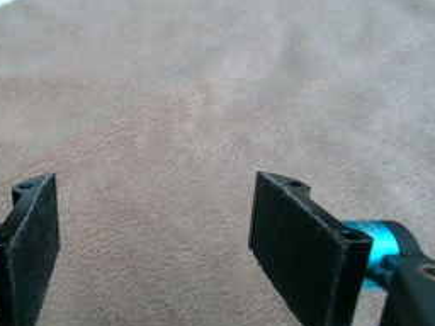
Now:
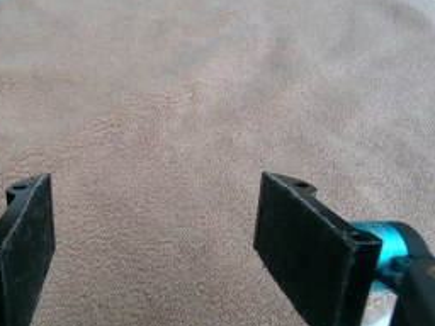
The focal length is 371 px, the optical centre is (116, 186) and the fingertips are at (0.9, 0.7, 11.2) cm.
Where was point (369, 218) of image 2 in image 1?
[393, 218]
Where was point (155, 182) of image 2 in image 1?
[171, 186]
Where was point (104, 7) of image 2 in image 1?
[111, 11]
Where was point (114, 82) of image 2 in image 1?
[124, 85]
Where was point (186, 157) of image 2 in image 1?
[202, 159]
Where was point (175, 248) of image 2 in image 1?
[196, 256]
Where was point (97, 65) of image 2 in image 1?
[106, 68]
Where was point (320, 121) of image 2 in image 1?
[342, 119]
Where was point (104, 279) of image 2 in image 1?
[121, 289]
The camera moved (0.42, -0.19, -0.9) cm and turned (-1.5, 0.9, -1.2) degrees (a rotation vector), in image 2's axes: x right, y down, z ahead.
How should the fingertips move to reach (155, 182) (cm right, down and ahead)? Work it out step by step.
In image 1: (171, 186)
Lens distortion: small
Corrected for the turn = (171, 186) rotated by (1.5, -0.9, 1.2) degrees = (165, 177)
Shift in x = 165 - 155 = 10 px
Pixels from centre = 165 - 116 = 49 px
Depth = (focal length * move right - pixels from centre * move ahead) / shift = (371 * 0.42 - 49 * (-0.9)) / 10 = (155.82 - (-44.1)) / 10 = 199.92 / 10 = 20.0 cm
Right of the camera = (x - centre x) * depth / focal length = (155 - 116) * 20.0 / 371 = 2.1 cm
Down from the camera = (y - centre y) * depth / focal length = (182 - 186) * 20.0 / 371 = -0.2 cm
From the fingertips = (right, down, depth) - fingertips = (2.1, -0.2, 20.0) - (0.9, 0.7, 11.2) = (1.2, -0.9, 8.8) cm
Between the fingers? no
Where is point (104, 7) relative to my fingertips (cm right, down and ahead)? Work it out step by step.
In image 1: (111, 11)
Lens distortion: small
Corrected for the turn = (111, 11) rotated by (1.5, -0.9, 1.2) degrees = (109, -1)
Shift in y = -1 - 7 = -8 px, too small to triangulate
Depth ~ 29.1 cm
Right of the camera = (x - centre x) * depth / focal length = (104 - 116) * 29.1 / 371 = -0.9 cm
Down from the camera = (y - centre y) * depth / focal length = (7 - 186) * 29.1 / 371 = -14.0 cm
From the fingertips = (right, down, depth) - fingertips = (-0.9, -14.0, 29.1) - (0.9, 0.7, 11.2) = (-1.8, -14.7, 17.9) cm
Between the fingers? no
